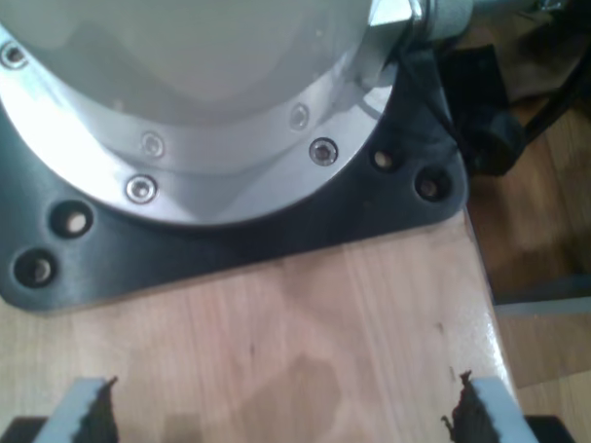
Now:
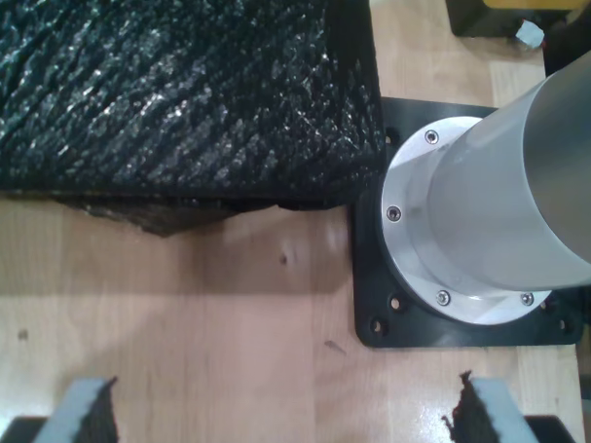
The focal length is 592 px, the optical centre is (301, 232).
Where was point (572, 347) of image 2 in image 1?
[458, 221]
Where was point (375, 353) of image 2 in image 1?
[49, 321]
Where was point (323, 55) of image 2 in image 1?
out of view
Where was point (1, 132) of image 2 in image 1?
out of view
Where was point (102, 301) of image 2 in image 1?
out of view
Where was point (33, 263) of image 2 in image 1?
out of view
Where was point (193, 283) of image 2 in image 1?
out of view
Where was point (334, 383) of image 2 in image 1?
out of view
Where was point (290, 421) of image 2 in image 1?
out of view
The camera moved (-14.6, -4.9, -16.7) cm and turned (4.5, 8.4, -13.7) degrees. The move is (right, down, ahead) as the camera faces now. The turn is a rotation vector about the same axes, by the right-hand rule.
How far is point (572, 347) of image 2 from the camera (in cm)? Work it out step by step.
Match in image 1: (458, 221)
Lens distortion: small
Without the rotation = (458, 221) rotated by (-4.5, -8.4, 13.7) degrees = (362, 293)
Parallax in x = 362 - 572 = -210 px
Pixels from centre = 362 - 301 = 61 px
Depth = (focal length · move right - pixels from centre · move ahead) / parallax = (592 · (-14.6) - 61 · (-16.7)) / (-210) = (-8643.2 - (-1018.7)) / (-210) = -7624.5 / (-210) = 36.3 cm
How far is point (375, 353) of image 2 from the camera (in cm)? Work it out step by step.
Match in image 1: (49, 321)
Lens distortion: small
Without the rotation = (49, 321) rotated by (-4.5, -8.4, 13.7) degrees = (-86, 299)
Parallax in x = -86 - 375 = -461 px
Pixels from centre = -86 - 301 = -387 px
Depth = (focal length · move right - pixels from centre · move ahead) / parallax = (592 · (-14.6) - (-387) · (-16.7)) / (-461) = (-8643.2 - 6462.9) / (-461) = -15106.1 / (-461) = 32.8 cm
